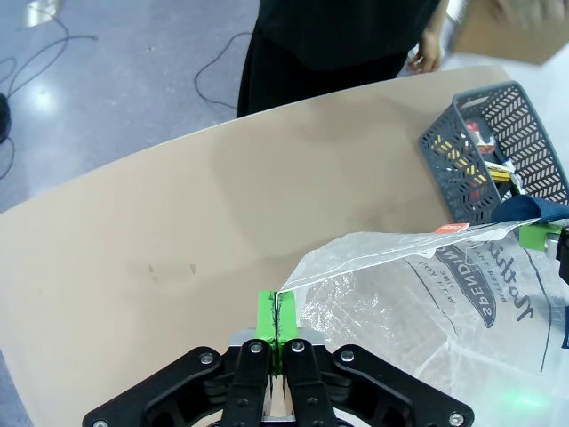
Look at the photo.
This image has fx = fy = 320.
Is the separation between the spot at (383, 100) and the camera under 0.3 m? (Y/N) N.
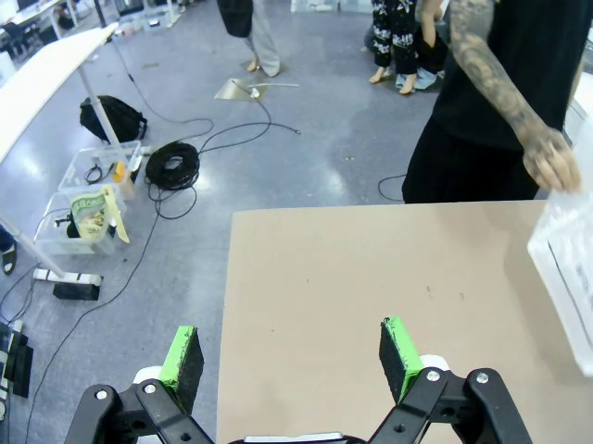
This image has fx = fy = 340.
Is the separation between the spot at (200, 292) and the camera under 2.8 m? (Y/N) Y.
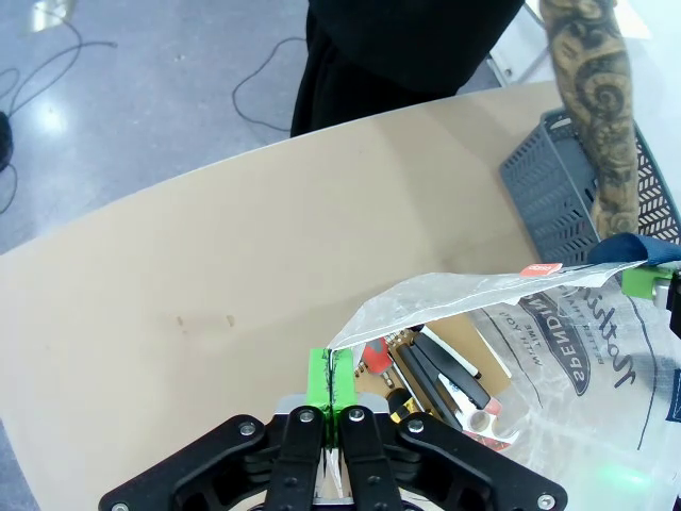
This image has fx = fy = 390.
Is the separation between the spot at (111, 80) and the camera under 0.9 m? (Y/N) N.
